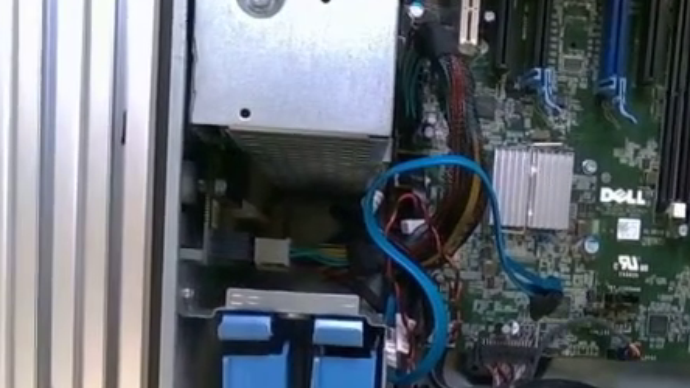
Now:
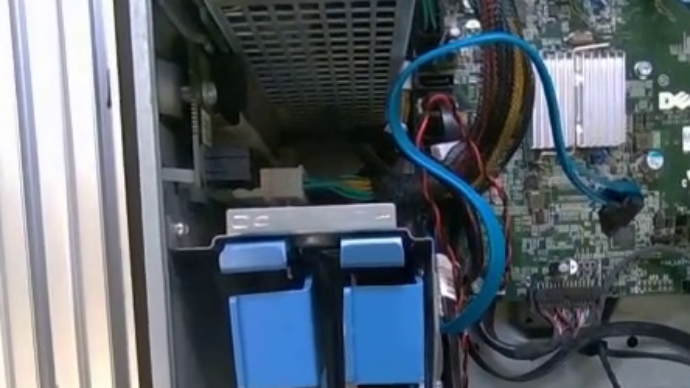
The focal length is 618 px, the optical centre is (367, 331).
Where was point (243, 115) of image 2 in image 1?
[245, 200]
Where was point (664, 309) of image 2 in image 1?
[591, 369]
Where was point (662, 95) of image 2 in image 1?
[604, 190]
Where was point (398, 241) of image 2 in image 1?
[359, 325]
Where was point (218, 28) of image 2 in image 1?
[232, 141]
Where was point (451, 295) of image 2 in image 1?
[405, 350]
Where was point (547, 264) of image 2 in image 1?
[493, 324]
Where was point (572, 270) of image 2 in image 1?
[514, 331]
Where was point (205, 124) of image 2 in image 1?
[215, 211]
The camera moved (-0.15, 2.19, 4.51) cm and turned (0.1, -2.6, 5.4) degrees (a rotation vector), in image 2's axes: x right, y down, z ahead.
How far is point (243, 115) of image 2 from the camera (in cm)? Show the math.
In image 1: (245, 200)
Lens distortion: small
Corrected for the turn = (245, 200) rotated by (-0.1, 2.6, -5.4) degrees = (262, 213)
Disparity in y = 213 − 115 = 98 px
Pixels from centre = 213 − 331 = -118 px
Depth = (focal length × move down − pixels from centre × move ahead) / disparity = (618 × 2.19 − (-118) × 4.51) / 98 = (1353.42 − (-532.18)) / 98 = 1885.6 / 98 = 19.2 cm
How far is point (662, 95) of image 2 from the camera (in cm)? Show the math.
In image 1: (604, 190)
Lens distortion: small
Corrected for the turn = (604, 190) rotated by (-0.1, 2.6, -5.4) degrees = (622, 165)
Disparity in y = 165 − 95 = 70 px
Pixels from centre = 165 − 331 = -166 px
Depth = (focal length × move down − pixels from centre × move ahead) / disparity = (618 × 2.19 − (-166) × 4.51) / 70 = (1353.42 − (-748.66)) / 70 = 2102.08 / 70 = 30.0 cm
